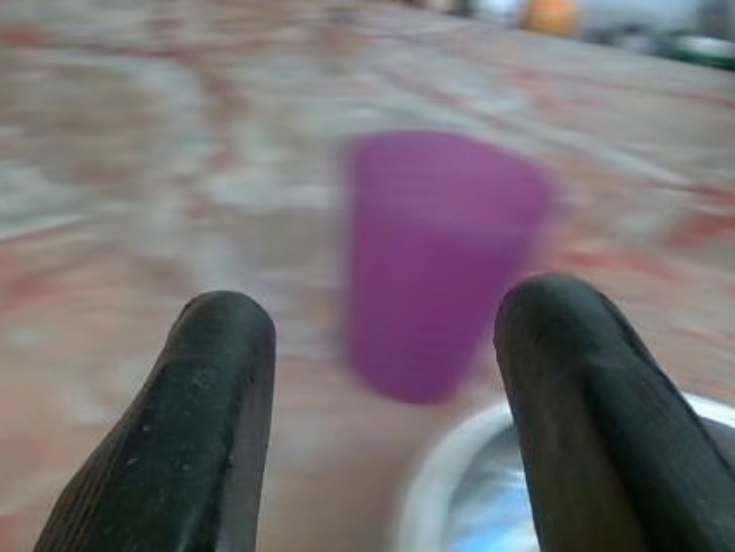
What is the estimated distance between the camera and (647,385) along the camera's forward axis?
0.073 meters

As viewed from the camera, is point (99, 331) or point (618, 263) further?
point (618, 263)

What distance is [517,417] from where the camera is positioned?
0.098m

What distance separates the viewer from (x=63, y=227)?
32.2cm

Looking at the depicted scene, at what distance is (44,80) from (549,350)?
1.545 feet

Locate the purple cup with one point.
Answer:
(441, 260)

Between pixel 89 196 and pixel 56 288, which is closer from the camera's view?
pixel 56 288

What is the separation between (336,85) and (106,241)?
0.275 m

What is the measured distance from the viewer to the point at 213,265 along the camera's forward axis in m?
0.312

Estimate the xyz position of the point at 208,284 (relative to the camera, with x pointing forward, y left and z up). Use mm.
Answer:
(300, 69, -4)

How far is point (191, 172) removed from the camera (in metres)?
0.386

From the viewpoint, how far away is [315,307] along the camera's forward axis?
29.7cm

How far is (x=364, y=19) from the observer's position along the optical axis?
801mm

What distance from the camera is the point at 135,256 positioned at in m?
0.309

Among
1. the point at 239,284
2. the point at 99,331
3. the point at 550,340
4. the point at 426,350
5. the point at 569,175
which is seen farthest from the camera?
the point at 569,175

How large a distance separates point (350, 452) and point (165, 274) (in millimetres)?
122

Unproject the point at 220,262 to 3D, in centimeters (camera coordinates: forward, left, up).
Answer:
(31.6, 6.6, 0.6)
